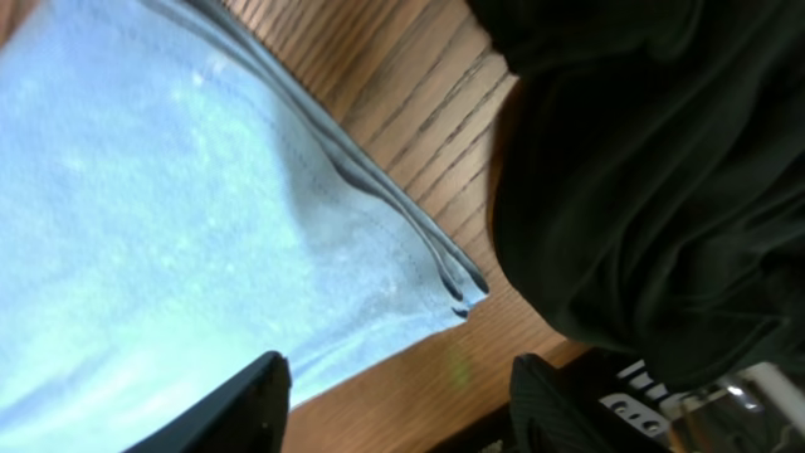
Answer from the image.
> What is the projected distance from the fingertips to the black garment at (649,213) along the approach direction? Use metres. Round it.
About 0.07 m.
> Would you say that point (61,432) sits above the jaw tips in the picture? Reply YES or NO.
NO.
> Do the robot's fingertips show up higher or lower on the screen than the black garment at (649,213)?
Lower.
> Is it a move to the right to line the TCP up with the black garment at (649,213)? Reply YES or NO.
YES
